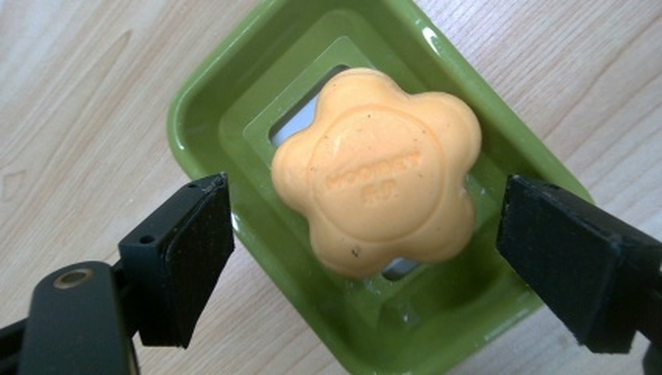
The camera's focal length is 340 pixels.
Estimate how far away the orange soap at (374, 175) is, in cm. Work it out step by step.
Real size ≈ 5.7 cm
Opposite edges: (367, 275), (382, 74)
Size in the image = √((382 − 367)² + (275 − 74)²) = 202 px
Distance = focal length × real size / size in the image = 340 × 5.7 / 202 = 9.6 cm
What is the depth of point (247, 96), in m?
0.130
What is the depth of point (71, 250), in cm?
17.3
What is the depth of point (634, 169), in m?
0.124
